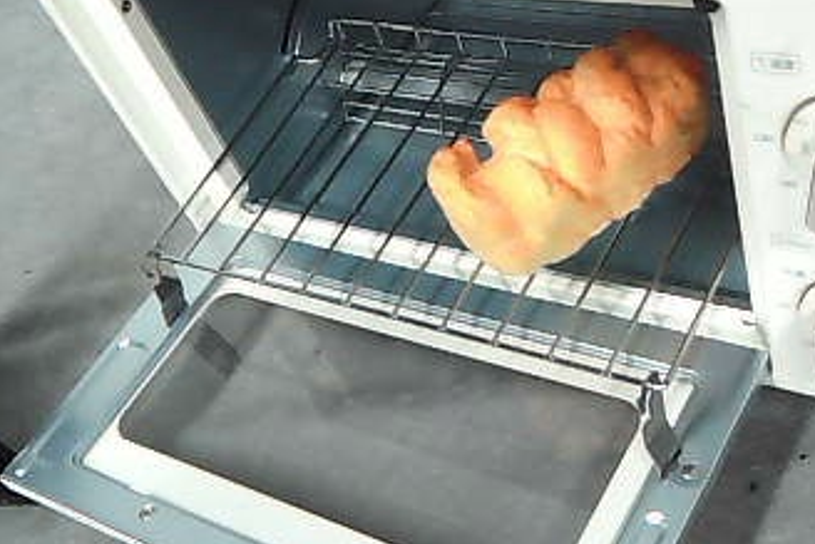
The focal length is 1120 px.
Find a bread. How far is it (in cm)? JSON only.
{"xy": [610, 127], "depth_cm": 38.7}
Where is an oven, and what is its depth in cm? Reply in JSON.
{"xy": [438, 458], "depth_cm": 48.1}
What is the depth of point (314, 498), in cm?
48.9
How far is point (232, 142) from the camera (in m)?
0.527
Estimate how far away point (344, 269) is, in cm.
51.8
